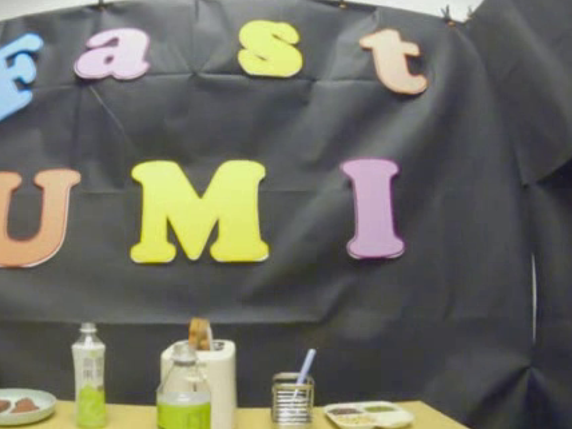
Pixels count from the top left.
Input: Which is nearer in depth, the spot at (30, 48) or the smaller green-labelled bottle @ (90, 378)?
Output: The smaller green-labelled bottle @ (90, 378).
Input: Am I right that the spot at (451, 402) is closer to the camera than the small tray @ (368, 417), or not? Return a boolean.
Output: False
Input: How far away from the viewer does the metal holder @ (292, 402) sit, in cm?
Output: 67.8 cm.
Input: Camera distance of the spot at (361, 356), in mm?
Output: 976 mm.
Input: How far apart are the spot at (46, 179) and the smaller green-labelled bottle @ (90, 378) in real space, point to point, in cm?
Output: 63.8 cm.
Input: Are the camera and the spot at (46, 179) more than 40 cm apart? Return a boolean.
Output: True
